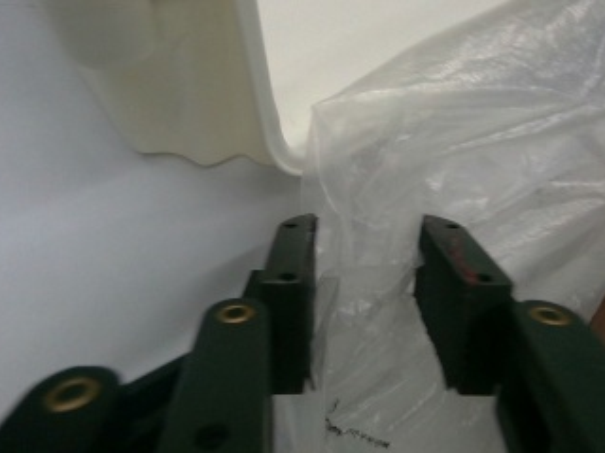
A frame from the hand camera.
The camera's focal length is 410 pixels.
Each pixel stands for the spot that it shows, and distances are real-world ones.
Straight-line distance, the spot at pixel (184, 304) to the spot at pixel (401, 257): 63 mm.
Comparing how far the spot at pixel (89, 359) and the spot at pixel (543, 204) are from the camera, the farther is the spot at pixel (543, 204).
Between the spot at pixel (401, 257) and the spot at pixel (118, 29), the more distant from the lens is the spot at pixel (401, 257).
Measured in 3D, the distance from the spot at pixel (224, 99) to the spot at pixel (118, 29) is 31 mm.
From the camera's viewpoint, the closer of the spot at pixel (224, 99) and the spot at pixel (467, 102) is the spot at pixel (224, 99).
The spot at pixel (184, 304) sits 117 mm from the camera.
